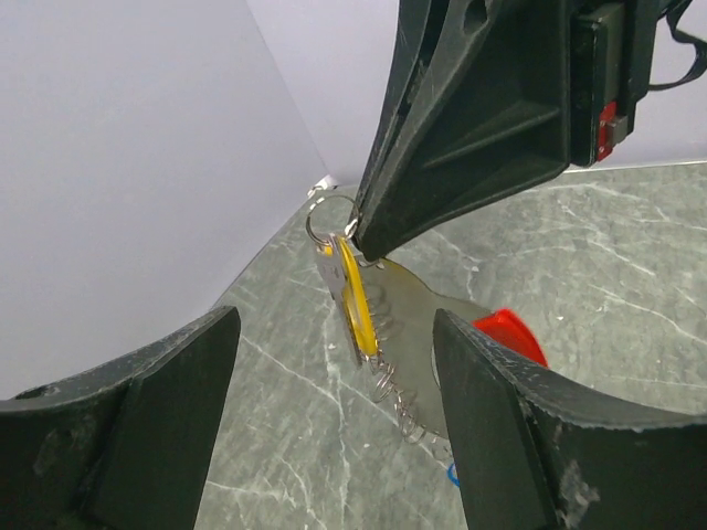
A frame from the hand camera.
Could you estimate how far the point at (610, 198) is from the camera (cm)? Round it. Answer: ~52 cm
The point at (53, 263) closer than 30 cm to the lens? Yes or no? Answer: no
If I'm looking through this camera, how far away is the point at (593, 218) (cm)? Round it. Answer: ~50 cm
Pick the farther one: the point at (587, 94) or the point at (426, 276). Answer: the point at (426, 276)
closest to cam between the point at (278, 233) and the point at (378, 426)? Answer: the point at (378, 426)
